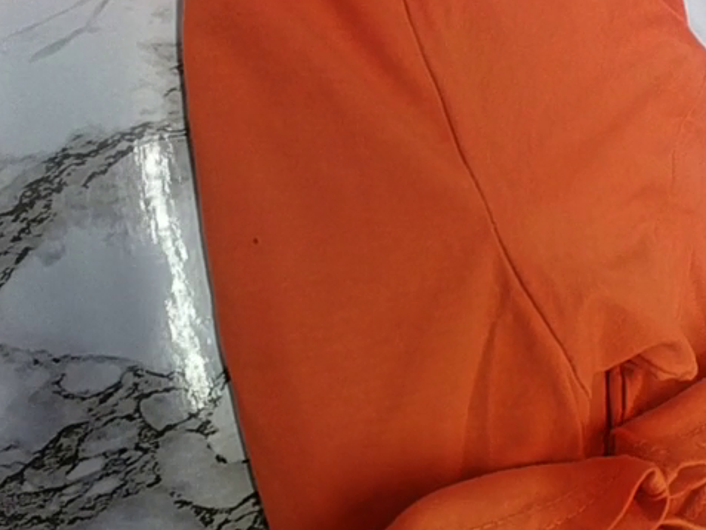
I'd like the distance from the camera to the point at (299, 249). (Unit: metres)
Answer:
0.107 m.
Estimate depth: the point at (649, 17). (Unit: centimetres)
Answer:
16.5 cm.
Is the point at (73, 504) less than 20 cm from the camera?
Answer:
Yes.
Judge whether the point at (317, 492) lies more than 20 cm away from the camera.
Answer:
No.
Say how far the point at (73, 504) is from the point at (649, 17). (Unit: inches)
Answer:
9.9 in.
